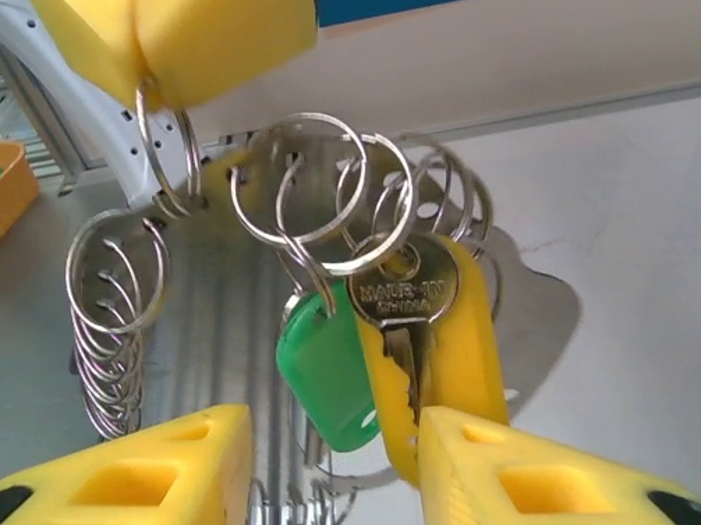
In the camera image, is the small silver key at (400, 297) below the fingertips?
No.
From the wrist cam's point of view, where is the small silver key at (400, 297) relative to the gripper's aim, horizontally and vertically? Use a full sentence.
Lining up the fingers on the small silver key at (400, 297) means moving them 1.2 centimeters right and 1.8 centimeters up.
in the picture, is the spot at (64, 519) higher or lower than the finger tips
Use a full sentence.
In the picture, the spot at (64, 519) appears lower than the finger tips.
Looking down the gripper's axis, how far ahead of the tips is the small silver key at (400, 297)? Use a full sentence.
Ignoring sideways offset, the small silver key at (400, 297) is ahead of the fingertips along the tool axis by 1.5 centimeters.
